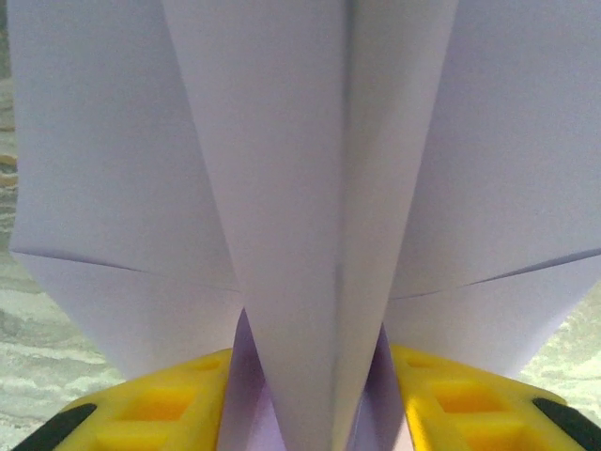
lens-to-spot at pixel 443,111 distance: 0.07 m
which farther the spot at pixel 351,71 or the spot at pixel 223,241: the spot at pixel 223,241
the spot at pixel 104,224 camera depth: 0.08 m
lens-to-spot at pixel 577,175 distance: 0.08 m
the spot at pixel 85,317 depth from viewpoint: 0.09 m
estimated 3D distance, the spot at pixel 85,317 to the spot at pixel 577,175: 0.12 m
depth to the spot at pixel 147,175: 0.08 m
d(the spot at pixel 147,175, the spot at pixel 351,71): 0.05 m
